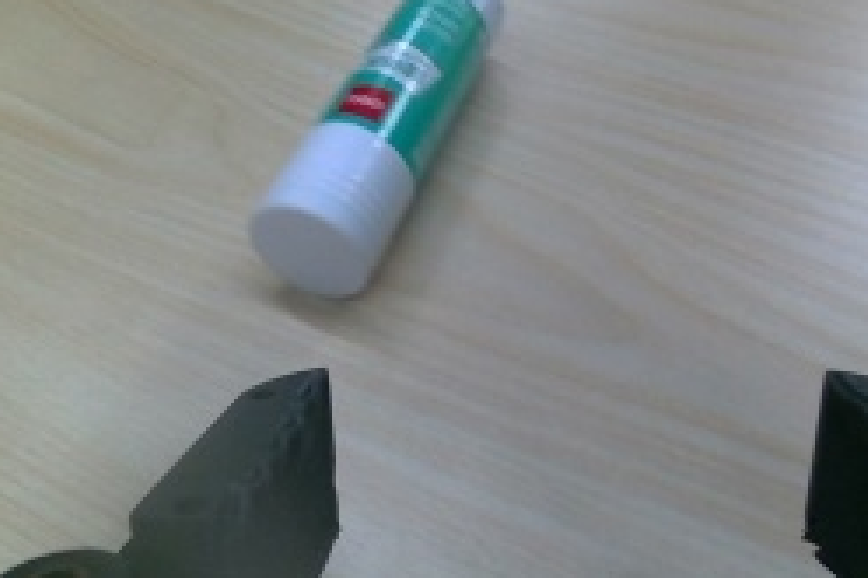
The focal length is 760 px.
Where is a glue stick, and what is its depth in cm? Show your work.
Position in the image: (323, 222)
Edge pixels: (337, 92), (433, 156)
Size in pixels = sqrt((433 - 337)^2 + (156 - 92)^2) = 115 px
Actual size ≈ 2.4 cm
Distance from the camera = focal length * actual size / size in pixels = 760 * 2.4 / 115 = 15.9 cm
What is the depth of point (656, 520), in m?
0.140
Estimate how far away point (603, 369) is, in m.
0.158
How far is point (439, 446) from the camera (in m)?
0.145
